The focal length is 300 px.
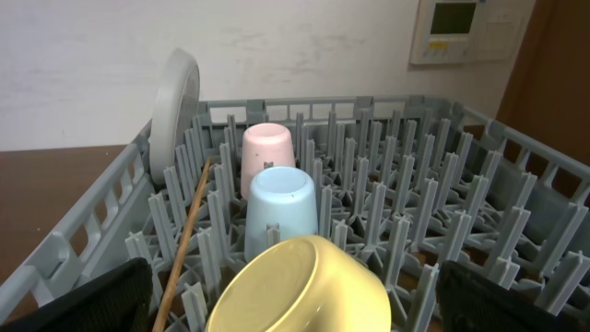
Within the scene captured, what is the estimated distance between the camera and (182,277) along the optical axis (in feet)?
0.931

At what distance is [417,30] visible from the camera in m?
0.579

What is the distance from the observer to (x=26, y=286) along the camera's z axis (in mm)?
189

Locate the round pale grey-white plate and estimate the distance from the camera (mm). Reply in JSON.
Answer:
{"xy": [173, 101], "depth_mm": 341}

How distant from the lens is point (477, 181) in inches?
12.47

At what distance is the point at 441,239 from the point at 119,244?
13.45 inches

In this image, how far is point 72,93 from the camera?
0.545 metres

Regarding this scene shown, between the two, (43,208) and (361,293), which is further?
(43,208)

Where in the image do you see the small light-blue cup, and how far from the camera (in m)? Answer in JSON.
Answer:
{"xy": [280, 207], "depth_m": 0.250}

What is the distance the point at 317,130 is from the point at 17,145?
58.0cm

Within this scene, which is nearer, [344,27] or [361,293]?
[361,293]

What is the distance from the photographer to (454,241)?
0.269 m

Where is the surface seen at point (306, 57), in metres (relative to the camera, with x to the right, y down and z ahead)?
(0.027, -0.208, 0.578)

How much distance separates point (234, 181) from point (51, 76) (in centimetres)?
39.9

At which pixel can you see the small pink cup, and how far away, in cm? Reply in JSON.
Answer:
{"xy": [267, 151], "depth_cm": 35.4}

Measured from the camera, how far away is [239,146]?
20.50 inches

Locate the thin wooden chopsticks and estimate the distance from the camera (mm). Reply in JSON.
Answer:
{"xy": [184, 241], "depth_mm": 319}

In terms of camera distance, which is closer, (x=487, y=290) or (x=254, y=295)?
(x=487, y=290)

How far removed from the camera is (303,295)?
0.158 meters

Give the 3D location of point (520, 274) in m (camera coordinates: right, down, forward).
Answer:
(0.233, 0.112, 0.303)

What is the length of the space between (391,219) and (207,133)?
1.053 feet
